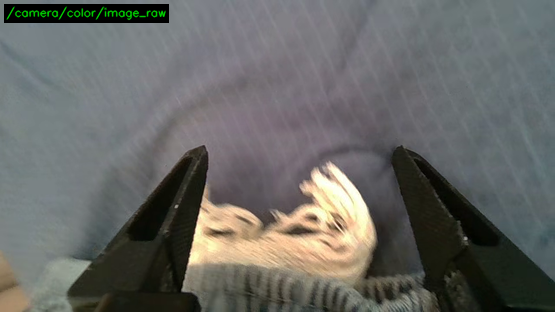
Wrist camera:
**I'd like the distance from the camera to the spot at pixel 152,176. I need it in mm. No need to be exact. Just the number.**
184

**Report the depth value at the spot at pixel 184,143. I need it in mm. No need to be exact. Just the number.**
172

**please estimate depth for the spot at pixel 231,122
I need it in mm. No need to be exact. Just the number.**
157

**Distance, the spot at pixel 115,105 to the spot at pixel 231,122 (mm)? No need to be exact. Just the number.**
94

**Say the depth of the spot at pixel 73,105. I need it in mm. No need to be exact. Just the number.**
208

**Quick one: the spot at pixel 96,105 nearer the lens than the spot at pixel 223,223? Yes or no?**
No

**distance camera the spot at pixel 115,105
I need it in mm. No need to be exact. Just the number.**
191

